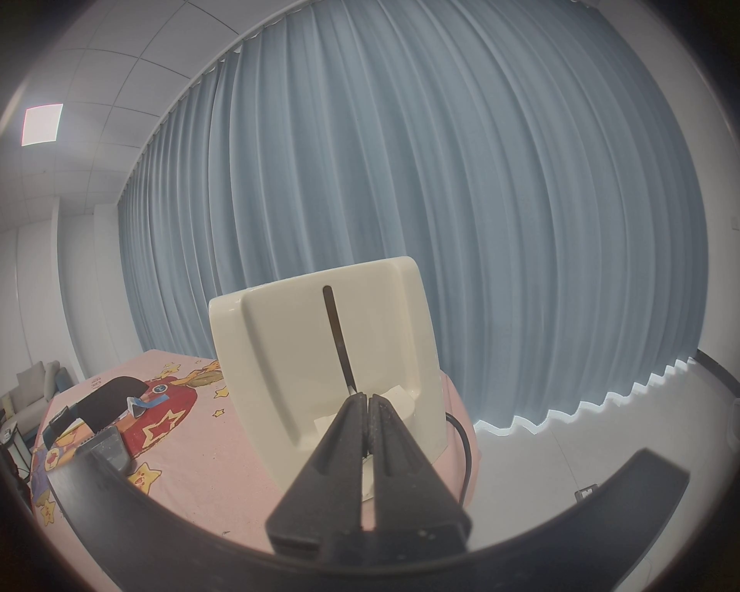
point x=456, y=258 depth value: 0.696 m
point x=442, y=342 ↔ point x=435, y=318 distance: 0.118 m
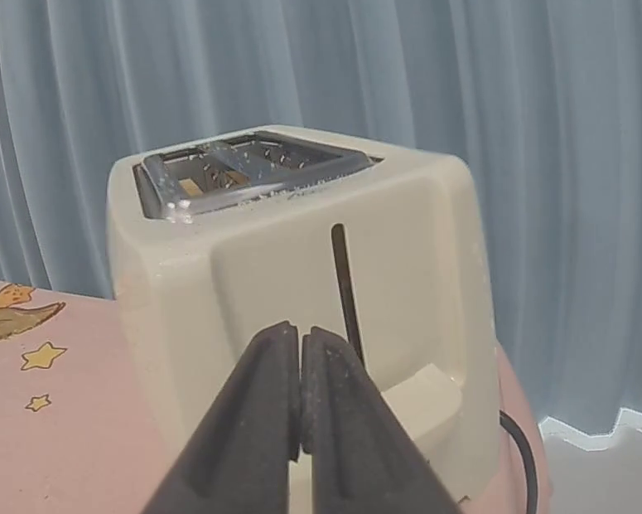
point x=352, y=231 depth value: 0.126 m
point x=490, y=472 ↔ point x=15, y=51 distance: 1.246 m
